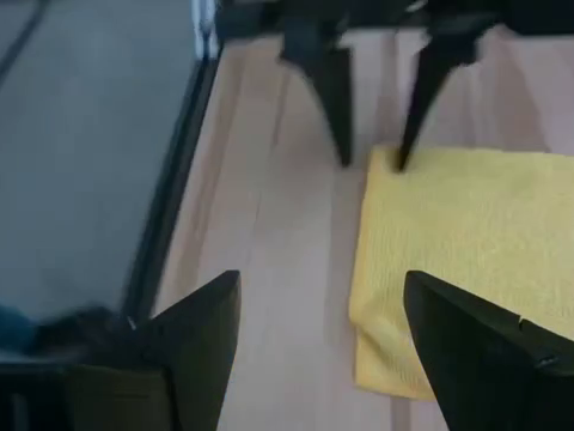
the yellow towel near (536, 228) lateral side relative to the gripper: Right
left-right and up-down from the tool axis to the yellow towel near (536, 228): 131 mm to the right and 26 mm down
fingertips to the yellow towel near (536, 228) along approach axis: 105 mm
